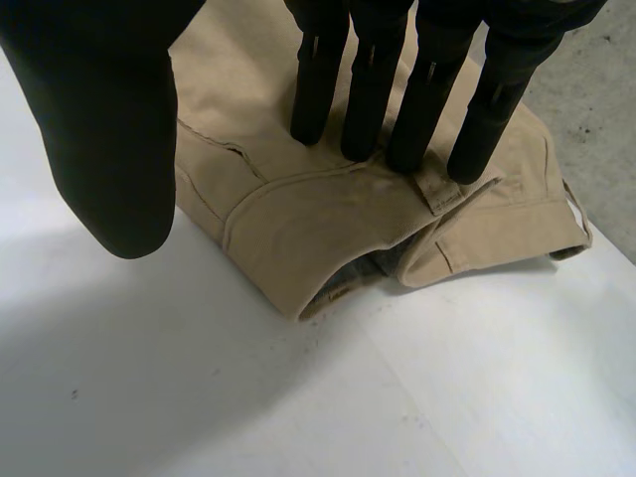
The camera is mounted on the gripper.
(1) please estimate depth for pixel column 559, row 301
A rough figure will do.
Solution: Close to 0.29 m.
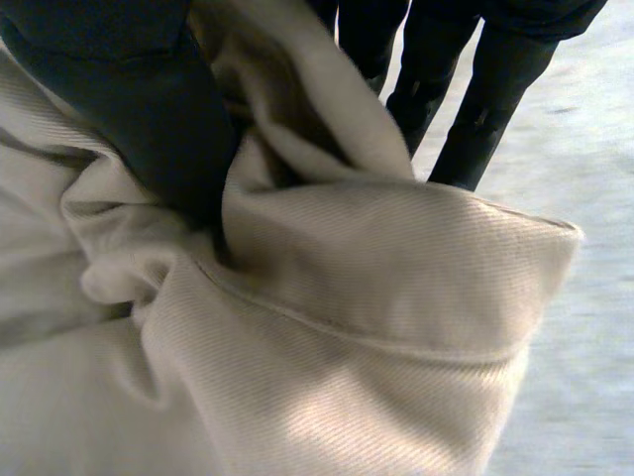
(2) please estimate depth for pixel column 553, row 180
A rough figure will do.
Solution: Close to 0.54 m.
